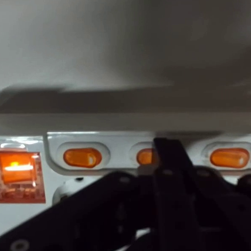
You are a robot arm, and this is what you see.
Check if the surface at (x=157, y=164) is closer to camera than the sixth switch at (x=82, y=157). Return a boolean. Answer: True
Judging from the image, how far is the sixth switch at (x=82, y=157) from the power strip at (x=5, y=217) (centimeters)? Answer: Around 6.5 cm.
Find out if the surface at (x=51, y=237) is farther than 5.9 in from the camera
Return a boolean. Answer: False
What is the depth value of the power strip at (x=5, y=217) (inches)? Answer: Estimated at 7.6 in.
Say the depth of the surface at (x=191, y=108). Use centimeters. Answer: The surface at (x=191, y=108) sits about 20.5 cm away.
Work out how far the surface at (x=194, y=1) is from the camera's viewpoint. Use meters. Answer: 0.179 m or so.
